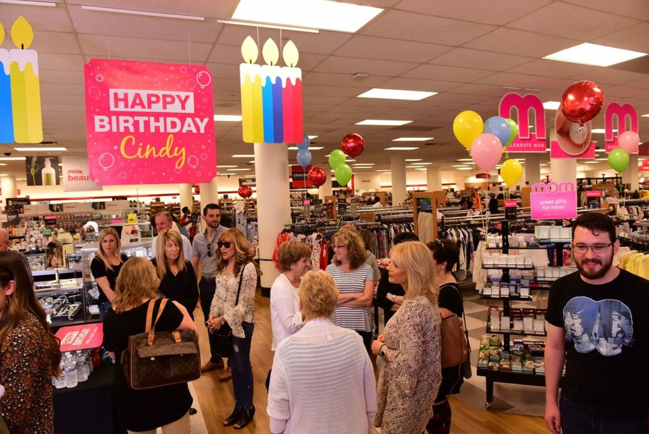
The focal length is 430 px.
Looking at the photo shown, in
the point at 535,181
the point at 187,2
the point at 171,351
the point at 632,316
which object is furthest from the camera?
the point at 535,181

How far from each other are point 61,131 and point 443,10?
8.11 meters

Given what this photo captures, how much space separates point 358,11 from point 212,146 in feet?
5.44

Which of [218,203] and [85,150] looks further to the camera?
[218,203]

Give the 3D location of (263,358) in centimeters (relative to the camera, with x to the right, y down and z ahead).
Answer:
(-71, 166, 501)

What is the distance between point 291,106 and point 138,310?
1.82m

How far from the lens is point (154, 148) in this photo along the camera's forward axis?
2.88 meters

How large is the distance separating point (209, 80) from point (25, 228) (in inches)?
294

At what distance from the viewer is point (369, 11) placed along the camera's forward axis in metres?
3.48

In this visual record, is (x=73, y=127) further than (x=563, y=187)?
Yes

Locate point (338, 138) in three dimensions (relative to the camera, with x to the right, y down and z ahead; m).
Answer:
(0.39, -2.13, 11.60)

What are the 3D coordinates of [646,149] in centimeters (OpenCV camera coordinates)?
(1071, -224, 1417)

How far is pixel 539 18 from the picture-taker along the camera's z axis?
378 cm

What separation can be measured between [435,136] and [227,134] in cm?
567

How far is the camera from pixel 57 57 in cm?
431

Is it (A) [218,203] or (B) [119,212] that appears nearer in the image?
(B) [119,212]

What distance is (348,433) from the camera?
173cm

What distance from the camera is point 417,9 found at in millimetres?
3471

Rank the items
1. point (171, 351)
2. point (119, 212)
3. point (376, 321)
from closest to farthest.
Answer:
point (171, 351) → point (376, 321) → point (119, 212)

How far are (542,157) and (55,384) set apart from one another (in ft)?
71.4

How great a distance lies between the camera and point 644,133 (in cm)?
1329

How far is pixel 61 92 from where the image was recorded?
5.73 m

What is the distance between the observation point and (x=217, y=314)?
3432mm
